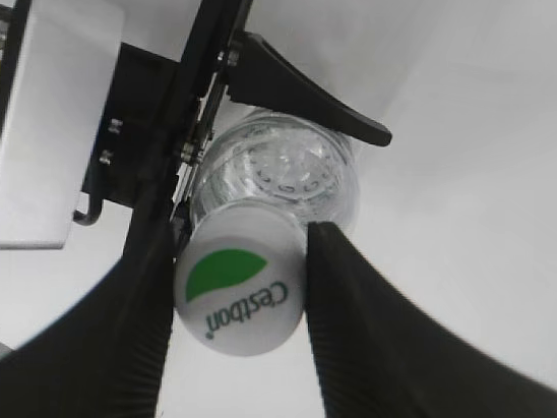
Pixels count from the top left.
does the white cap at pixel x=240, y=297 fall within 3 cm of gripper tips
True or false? true
